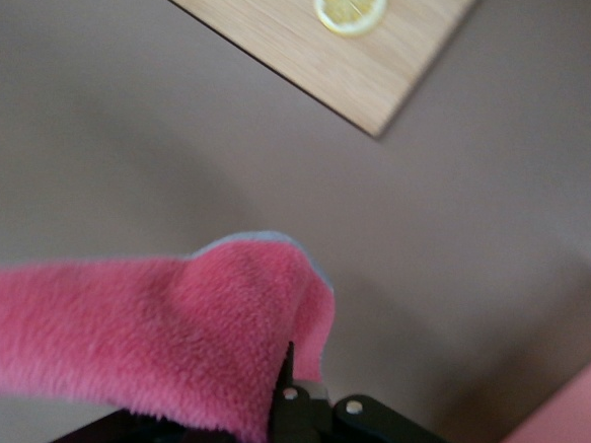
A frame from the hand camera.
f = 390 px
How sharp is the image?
Somewhat soft and blurry.
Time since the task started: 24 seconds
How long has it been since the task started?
It has been 24 seconds since the task started.
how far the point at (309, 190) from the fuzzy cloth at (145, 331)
around 27.1 cm
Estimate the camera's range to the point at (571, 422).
around 31.0 cm
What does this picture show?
A black gripper holds a fuzzy pink cloth above a grey surface, with a wooden board carrying a lemon slice at the top and a pink object in the bottom right corner.
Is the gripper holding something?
Yes, it is.
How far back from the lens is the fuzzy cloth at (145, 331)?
around 12.0 cm
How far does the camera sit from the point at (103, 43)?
around 41.2 cm
